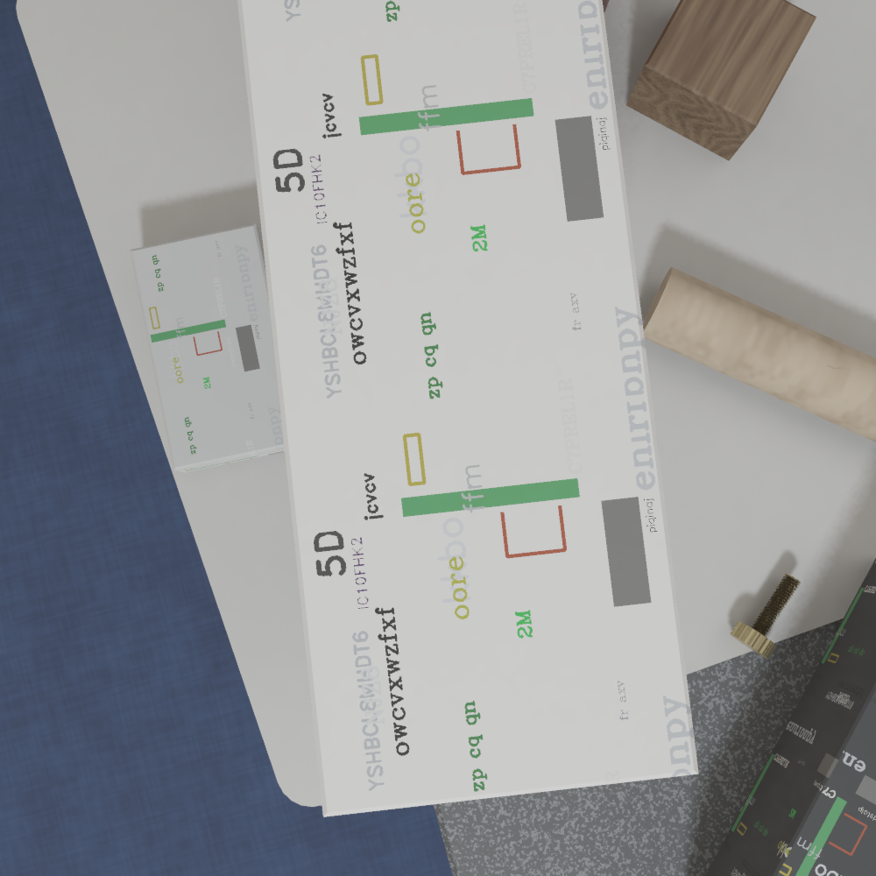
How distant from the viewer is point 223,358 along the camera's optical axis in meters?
0.41

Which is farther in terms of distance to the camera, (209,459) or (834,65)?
(834,65)

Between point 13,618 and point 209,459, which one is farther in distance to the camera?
point 13,618

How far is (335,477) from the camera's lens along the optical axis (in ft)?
0.67

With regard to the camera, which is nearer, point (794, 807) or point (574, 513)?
point (574, 513)

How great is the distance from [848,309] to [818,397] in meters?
0.04

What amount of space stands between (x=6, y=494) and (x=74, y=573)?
10.3 cm

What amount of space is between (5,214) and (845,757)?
1111 millimetres

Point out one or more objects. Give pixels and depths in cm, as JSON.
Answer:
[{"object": "bolt", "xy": [766, 619], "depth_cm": 41.3}]

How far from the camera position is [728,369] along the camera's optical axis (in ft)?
1.35

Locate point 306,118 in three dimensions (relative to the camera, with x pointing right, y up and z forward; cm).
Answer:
(-2.2, 5.2, 20.9)

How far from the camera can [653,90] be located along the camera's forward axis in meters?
0.41

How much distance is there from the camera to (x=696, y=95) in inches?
15.61

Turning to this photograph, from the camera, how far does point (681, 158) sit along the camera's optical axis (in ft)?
1.42

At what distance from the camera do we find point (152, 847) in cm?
123.6

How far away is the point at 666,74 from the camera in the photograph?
39.5 cm

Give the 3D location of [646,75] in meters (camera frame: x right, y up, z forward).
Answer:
(0.065, 0.114, 0.402)

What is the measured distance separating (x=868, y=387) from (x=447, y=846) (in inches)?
7.94
